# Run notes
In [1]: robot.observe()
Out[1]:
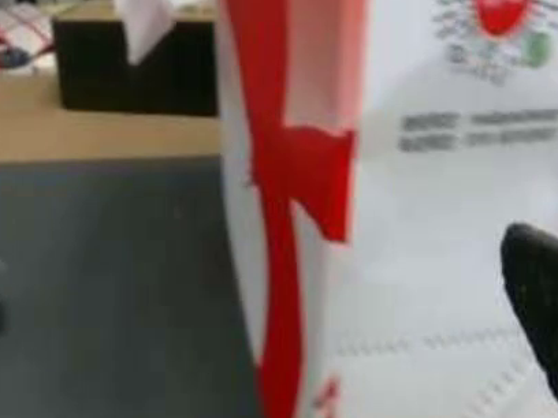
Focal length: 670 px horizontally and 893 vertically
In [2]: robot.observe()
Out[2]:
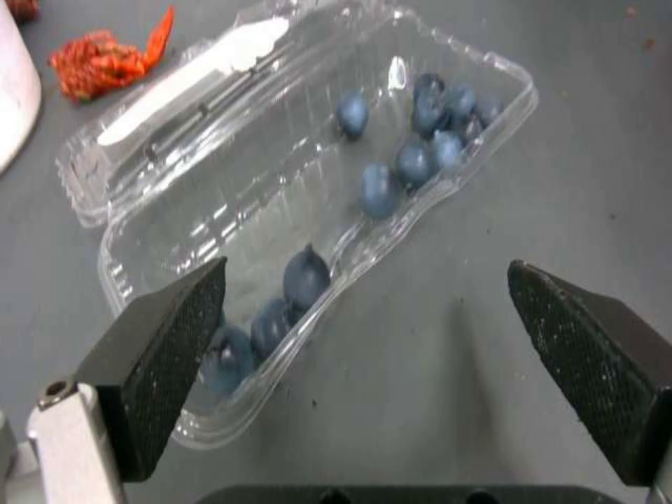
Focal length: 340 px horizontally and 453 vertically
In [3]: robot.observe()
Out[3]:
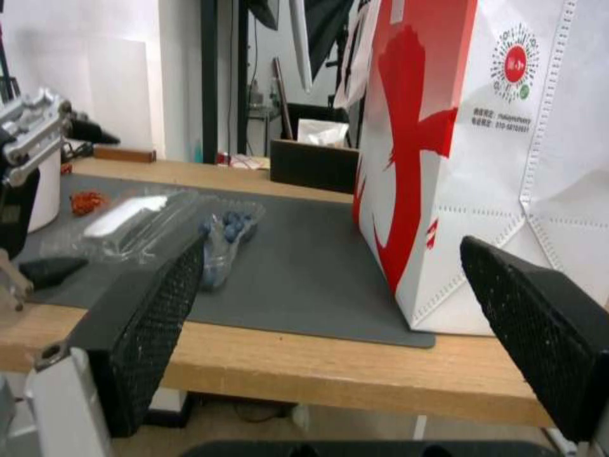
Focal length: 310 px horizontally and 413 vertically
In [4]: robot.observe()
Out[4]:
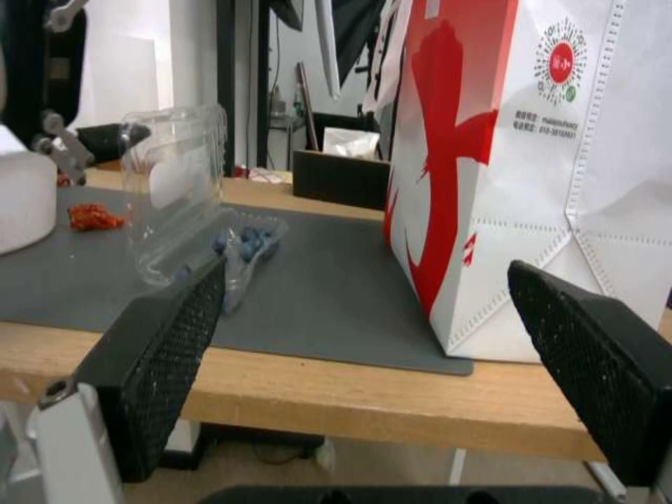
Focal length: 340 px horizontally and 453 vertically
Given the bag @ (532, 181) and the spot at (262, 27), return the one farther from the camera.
The farther one is the spot at (262, 27).
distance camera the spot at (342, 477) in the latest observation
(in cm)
The spot at (342, 477) in the latest observation sits about 112.9 centimetres away.
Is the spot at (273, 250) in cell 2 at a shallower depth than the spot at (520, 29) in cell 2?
yes
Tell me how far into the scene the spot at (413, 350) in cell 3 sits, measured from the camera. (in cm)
Around 28.1 centimetres.
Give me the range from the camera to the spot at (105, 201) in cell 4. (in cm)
Maybe 59.7 centimetres.
